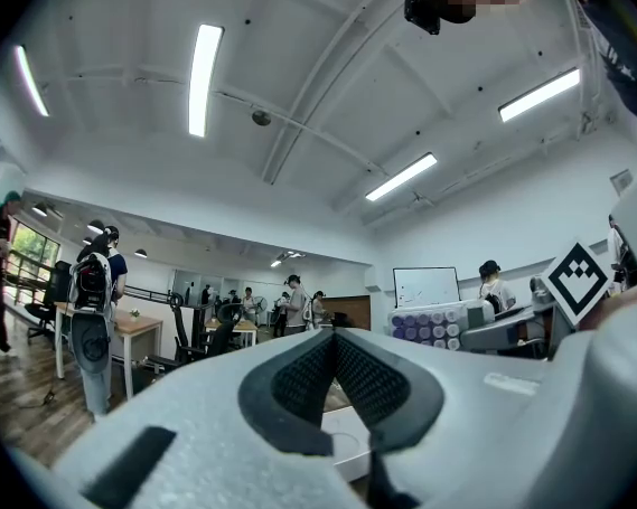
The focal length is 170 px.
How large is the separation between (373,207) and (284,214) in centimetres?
198.6

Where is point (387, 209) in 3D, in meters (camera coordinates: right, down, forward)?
(1.525, -0.988, 3.459)

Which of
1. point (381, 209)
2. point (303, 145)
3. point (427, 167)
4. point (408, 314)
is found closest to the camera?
point (408, 314)

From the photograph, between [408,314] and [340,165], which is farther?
[340,165]

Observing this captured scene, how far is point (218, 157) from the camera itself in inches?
99.86

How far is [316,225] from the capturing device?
337.5 centimetres

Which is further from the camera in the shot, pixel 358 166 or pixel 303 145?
pixel 358 166

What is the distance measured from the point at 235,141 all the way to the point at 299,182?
1379 mm

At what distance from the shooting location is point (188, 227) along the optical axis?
2213 millimetres

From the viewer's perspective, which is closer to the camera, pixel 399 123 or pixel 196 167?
pixel 399 123

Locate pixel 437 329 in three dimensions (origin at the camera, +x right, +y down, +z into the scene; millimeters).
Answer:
(160, 104, 189)

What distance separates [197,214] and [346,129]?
2562 mm

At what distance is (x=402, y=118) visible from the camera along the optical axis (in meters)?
1.693

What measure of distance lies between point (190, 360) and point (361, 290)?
3.955 m

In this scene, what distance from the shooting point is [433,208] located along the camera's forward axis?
112.59 inches

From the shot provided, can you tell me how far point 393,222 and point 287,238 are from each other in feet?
8.164

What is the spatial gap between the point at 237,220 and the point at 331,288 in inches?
149.35

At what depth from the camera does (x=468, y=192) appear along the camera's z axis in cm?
226.4

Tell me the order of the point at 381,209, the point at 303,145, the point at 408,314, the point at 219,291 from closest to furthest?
the point at 408,314 → the point at 303,145 → the point at 381,209 → the point at 219,291

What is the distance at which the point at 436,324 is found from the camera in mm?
193

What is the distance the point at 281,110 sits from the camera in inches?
70.62

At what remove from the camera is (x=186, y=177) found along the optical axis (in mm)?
2275

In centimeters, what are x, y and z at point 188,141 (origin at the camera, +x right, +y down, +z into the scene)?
(-221.1, -187.3, 212.1)
